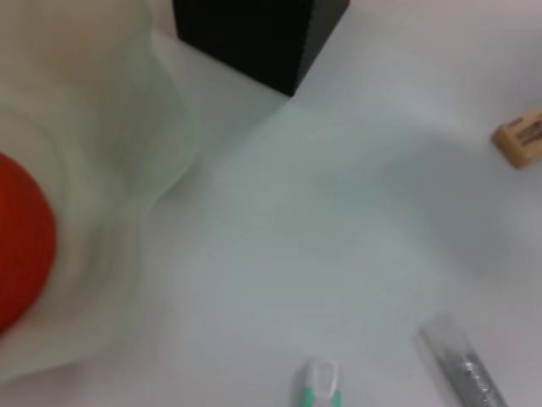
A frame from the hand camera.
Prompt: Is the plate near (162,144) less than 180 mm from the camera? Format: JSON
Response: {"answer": false}

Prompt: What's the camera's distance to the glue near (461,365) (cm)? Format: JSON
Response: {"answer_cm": 22.8}

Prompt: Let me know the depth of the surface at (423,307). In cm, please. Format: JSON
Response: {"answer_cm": 23.8}

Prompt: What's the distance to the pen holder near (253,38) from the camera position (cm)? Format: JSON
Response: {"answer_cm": 24.5}

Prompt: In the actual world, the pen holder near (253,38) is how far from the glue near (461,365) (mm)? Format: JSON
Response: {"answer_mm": 175}

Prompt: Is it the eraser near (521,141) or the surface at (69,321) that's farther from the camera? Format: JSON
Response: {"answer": "eraser near (521,141)"}

